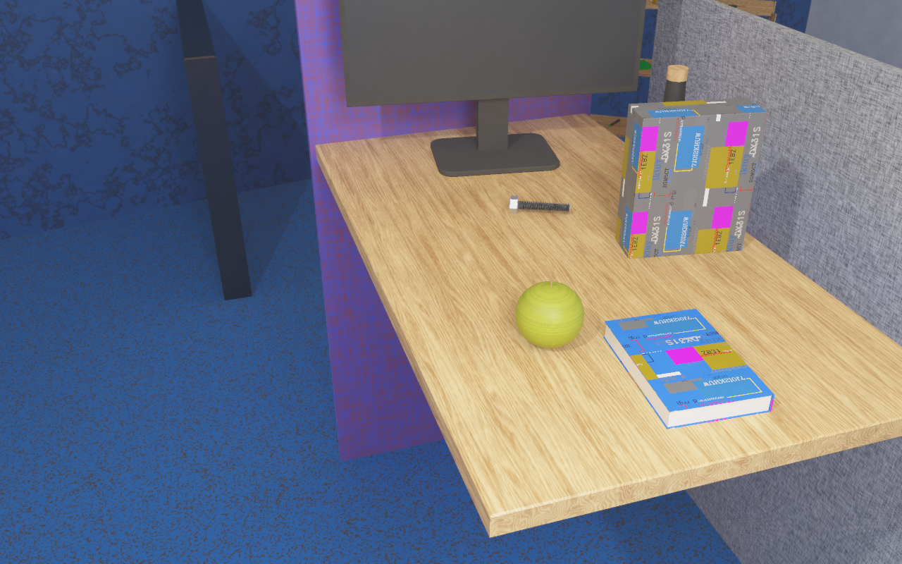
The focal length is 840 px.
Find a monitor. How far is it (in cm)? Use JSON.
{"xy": [488, 65], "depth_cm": 147.2}
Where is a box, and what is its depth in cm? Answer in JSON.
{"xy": [688, 176], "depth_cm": 116.5}
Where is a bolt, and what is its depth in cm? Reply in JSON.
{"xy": [535, 206], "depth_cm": 134.2}
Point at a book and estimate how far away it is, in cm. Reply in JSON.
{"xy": [686, 369], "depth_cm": 94.8}
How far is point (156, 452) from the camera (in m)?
2.058
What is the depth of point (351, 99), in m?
1.468
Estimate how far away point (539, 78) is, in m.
1.497
